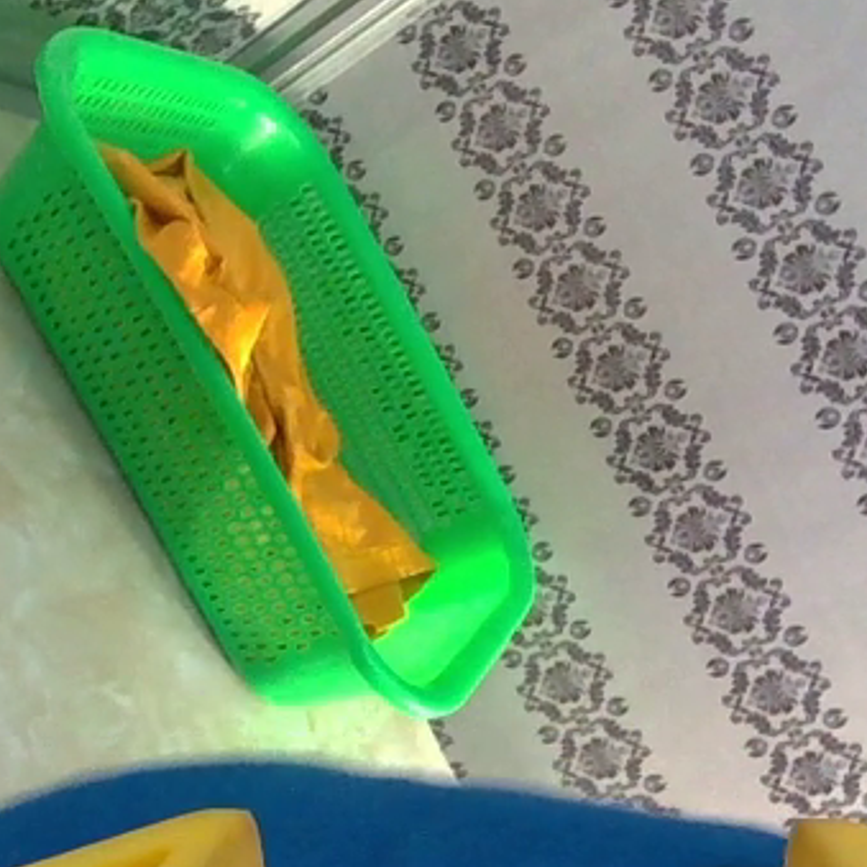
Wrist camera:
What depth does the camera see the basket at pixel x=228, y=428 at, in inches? 17.5 inches
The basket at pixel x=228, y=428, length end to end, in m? 0.366 metres
